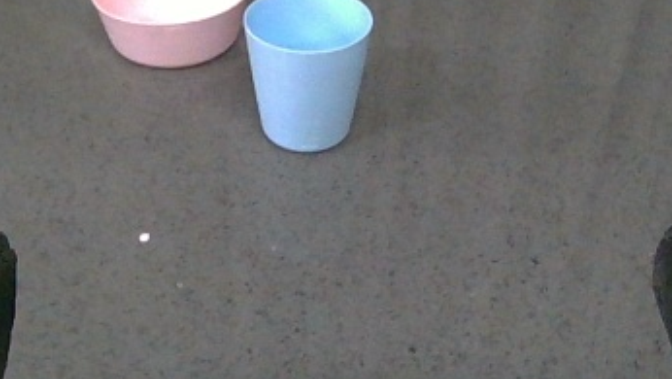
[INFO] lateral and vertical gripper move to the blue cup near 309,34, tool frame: right 0.017m; down 0.157m
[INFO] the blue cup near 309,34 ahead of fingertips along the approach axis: 0.372m
